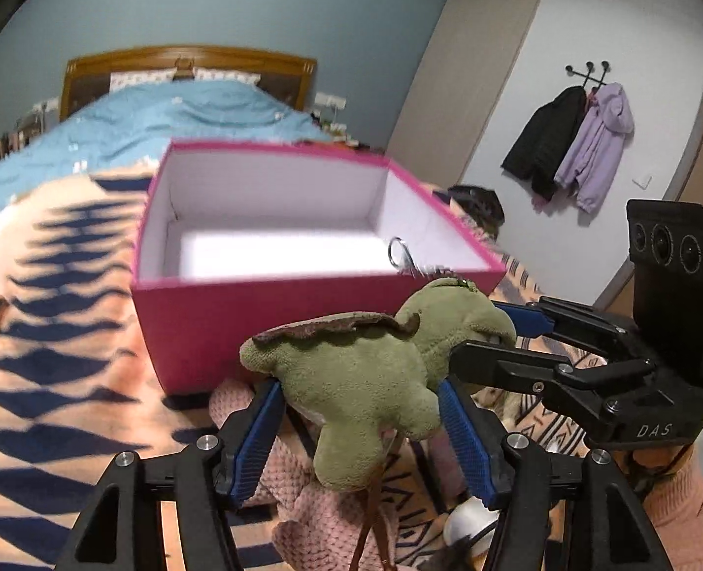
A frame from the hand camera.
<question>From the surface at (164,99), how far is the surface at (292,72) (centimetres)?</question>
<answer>Around 91.0 cm.</answer>
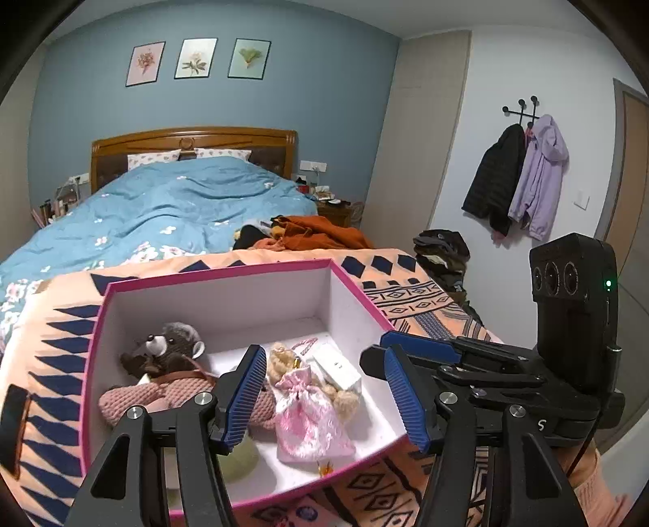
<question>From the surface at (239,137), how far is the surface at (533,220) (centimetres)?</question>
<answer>Around 205.5 cm.</answer>
